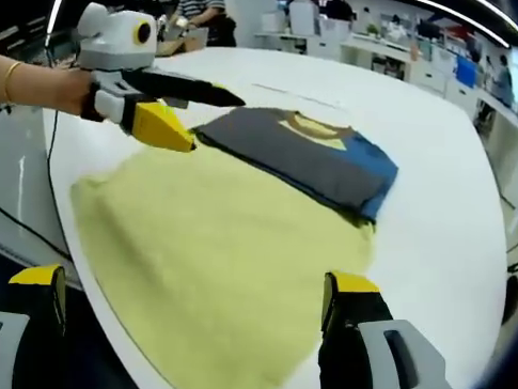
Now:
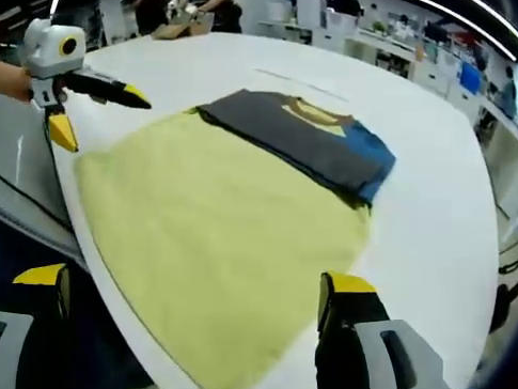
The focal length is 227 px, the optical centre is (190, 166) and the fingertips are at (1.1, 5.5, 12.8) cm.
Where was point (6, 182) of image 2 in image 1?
[8, 215]
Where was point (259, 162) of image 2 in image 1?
[258, 185]
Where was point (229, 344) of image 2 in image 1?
[230, 372]
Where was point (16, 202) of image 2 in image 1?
[20, 236]
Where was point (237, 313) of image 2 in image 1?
[238, 342]
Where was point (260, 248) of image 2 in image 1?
[260, 275]
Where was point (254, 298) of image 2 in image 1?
[255, 326]
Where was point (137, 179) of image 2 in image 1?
[132, 206]
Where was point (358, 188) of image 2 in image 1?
[360, 205]
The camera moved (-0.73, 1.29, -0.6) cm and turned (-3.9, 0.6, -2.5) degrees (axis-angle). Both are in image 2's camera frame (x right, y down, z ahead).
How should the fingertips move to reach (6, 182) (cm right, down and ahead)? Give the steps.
In image 1: (8, 215)
Lens distortion: too large to triangulate
Estimated depth ≈ 19.3 cm
Right of the camera ≈ -20.6 cm
Down from the camera ≈ 1.8 cm
From the fingertips = (right, down, depth) − fingertips = (-20.6, 1.8, 19.3) − (1.1, 5.5, 12.8) = (-21.7, -3.7, 6.5) cm
If I closed now, would that point be between the fingertips? no
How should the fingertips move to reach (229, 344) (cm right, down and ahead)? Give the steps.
In image 1: (230, 372)
Lens distortion: large, but it has little effect on this depth
With the camera's turn undone = (230, 372) rotated by (3.9, -0.6, 2.5) degrees = (217, 347)
Disparity in x = 217 − 229 = -12 px
Pixels from centre = 217 − 190 = 27 px
Depth = (focal length × move right − pixels from centre × move ahead) / disparity = (227 × (-0.73) − 27 × (-0.6)) / (-12) = (-165.71 − (-16.2)) / (-12) = -149.51 / (-12) = 12.5 cm
Right of the camera ≈ 2.8 cm
Down from the camera ≈ 12.9 cm
From the fingertips = (right, down, depth) − fingertips = (2.8, 12.9, 12.5) − (1.1, 5.5, 12.8) = (1.7, 7.4, -0.3) cm
If I closed now, would that point be between the fingertips? no
